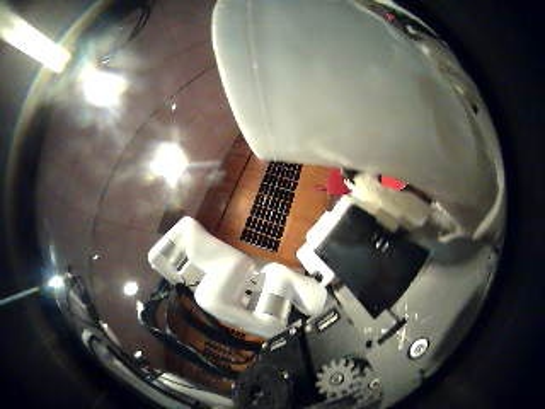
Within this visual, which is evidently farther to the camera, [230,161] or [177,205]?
[230,161]

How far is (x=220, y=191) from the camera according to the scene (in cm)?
316.3

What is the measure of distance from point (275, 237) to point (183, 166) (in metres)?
2.439

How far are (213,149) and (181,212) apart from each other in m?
1.650

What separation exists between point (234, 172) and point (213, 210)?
1.099 meters

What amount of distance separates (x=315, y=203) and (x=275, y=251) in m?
1.462

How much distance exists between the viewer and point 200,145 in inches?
94.78

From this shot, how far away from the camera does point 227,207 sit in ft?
10.106

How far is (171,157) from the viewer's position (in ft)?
5.999

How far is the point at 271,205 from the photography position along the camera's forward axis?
306.3 cm

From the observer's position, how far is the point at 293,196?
3.096 m

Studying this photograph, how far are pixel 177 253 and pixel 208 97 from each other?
2992 millimetres

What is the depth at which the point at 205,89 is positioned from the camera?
5.950 ft

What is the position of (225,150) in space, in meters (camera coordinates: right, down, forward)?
(-1.248, -1.392, 3.353)

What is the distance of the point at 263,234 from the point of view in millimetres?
2887

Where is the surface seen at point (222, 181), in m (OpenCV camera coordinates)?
(-1.260, -0.507, 3.240)

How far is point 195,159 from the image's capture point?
2412mm

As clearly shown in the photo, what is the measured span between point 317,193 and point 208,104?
3.167 m

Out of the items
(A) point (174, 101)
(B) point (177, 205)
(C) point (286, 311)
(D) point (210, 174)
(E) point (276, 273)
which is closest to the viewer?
(C) point (286, 311)

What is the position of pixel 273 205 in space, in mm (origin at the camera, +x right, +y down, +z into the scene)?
(64, 104, 3061)

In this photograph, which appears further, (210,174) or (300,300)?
(210,174)

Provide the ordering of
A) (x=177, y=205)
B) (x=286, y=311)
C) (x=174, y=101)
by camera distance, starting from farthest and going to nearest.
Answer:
(x=177, y=205)
(x=174, y=101)
(x=286, y=311)

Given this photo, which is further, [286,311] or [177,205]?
[177,205]
